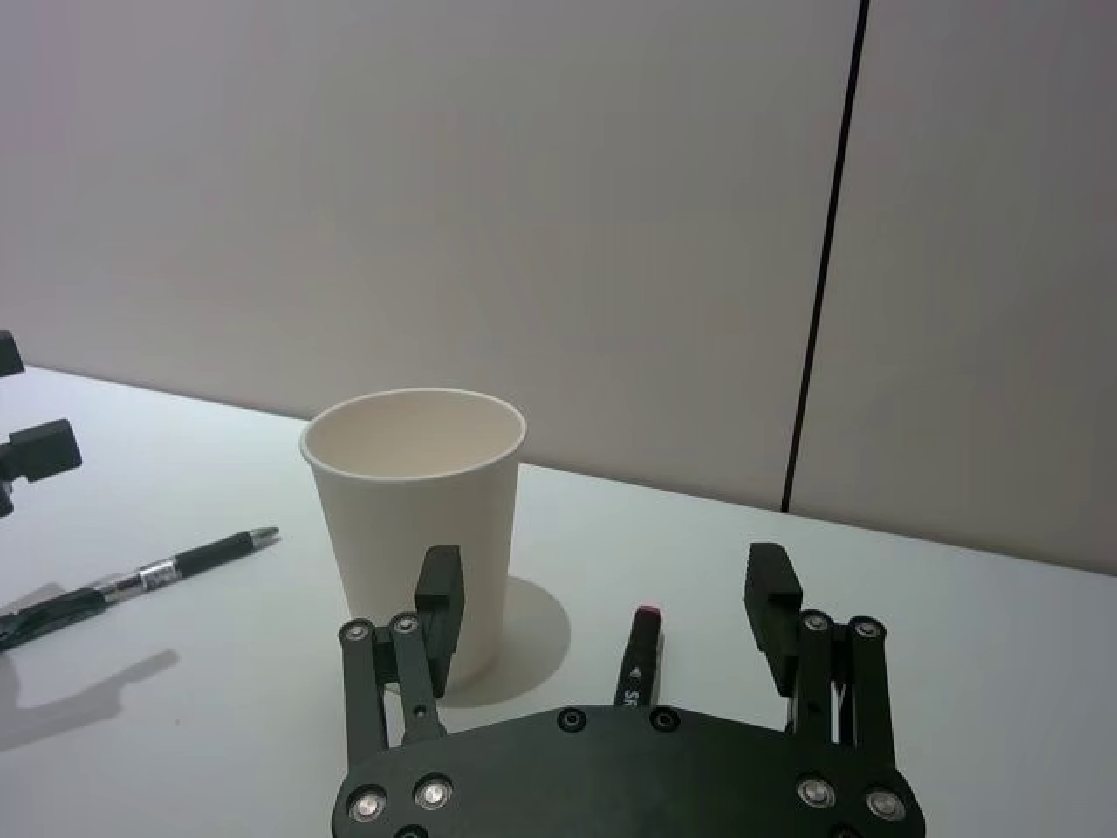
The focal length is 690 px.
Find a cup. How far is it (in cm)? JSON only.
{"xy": [416, 463], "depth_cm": 31.8}
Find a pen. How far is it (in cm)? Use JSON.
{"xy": [82, 603], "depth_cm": 33.2}
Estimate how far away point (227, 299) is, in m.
0.549
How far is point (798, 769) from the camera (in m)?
0.104
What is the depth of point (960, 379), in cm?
37.4
